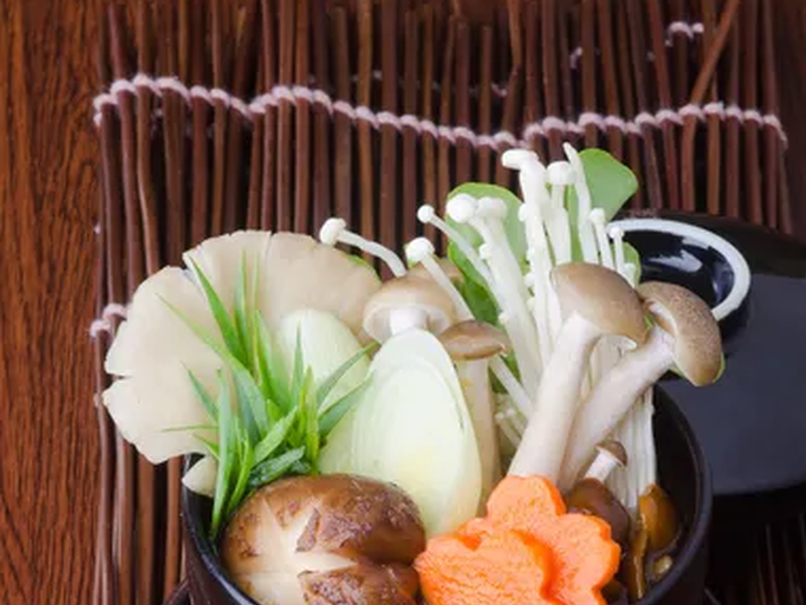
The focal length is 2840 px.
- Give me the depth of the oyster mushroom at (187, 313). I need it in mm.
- 710 millimetres.
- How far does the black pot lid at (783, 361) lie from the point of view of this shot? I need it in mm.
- Estimated at 788 millimetres.
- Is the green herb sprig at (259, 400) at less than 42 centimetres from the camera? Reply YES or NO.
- NO
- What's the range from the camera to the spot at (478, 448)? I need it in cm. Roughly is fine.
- Depth: 70 centimetres.
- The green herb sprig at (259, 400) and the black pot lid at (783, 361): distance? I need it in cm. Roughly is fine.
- My estimate is 17 centimetres.
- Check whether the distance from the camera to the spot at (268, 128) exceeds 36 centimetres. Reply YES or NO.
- YES
